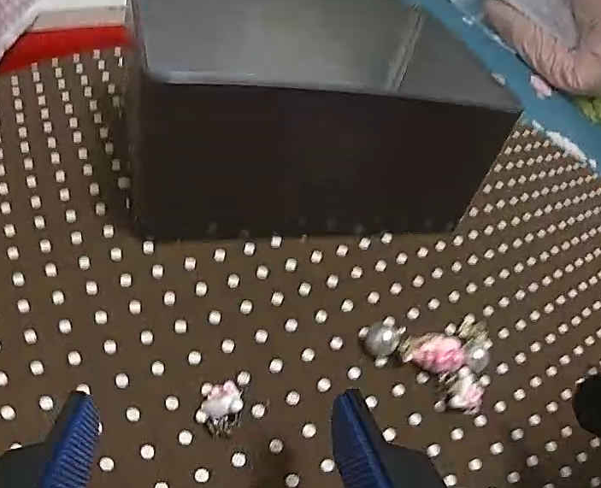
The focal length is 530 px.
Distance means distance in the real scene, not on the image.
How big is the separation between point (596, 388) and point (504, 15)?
145.5 cm

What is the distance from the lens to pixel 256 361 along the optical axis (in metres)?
0.16

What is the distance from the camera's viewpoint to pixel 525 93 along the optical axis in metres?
1.14

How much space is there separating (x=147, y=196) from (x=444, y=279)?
120 mm

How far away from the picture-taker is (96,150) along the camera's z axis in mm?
210

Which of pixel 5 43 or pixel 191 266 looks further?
pixel 5 43

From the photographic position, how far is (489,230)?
0.24 metres

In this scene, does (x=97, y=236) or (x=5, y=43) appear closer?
(x=97, y=236)

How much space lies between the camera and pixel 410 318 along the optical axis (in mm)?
191

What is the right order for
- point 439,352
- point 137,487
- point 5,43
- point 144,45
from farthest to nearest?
1. point 5,43
2. point 439,352
3. point 144,45
4. point 137,487

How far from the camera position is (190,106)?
0.479ft

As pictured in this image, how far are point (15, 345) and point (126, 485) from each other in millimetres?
55

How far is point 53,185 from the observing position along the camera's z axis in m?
0.19

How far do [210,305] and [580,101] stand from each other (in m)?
1.36

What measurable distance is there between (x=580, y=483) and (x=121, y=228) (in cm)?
19.4

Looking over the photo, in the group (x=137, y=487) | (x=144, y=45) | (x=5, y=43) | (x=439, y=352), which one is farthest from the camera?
(x=5, y=43)

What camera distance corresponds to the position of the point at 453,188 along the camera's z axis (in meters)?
0.21

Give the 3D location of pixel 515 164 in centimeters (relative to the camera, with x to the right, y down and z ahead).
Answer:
(13.0, -4.8, 29.6)

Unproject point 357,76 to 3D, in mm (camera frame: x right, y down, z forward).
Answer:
(20, -54, 165)

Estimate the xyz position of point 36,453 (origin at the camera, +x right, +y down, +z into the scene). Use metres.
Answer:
(-0.047, 0.038, 0.081)

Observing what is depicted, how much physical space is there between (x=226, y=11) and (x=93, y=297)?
114mm

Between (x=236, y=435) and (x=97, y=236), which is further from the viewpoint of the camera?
(x=97, y=236)

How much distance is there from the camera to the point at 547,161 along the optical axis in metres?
0.31
